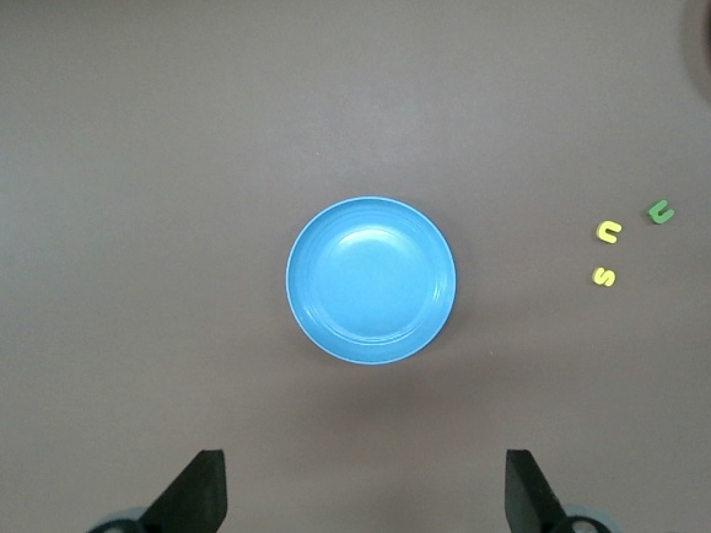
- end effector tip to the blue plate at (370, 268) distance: 414 mm
